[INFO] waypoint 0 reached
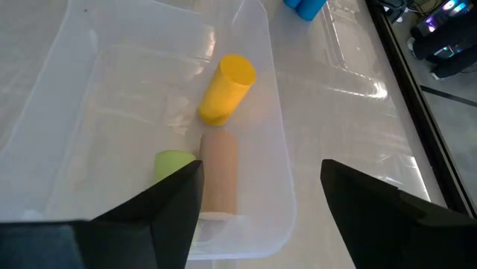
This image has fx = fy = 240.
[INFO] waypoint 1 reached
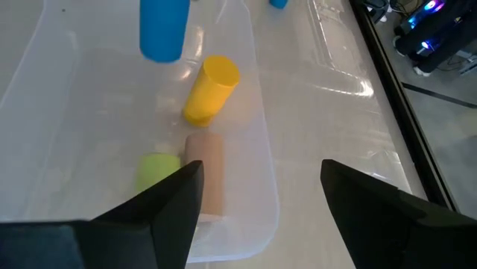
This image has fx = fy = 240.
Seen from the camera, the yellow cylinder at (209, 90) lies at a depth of 18.0 cm.
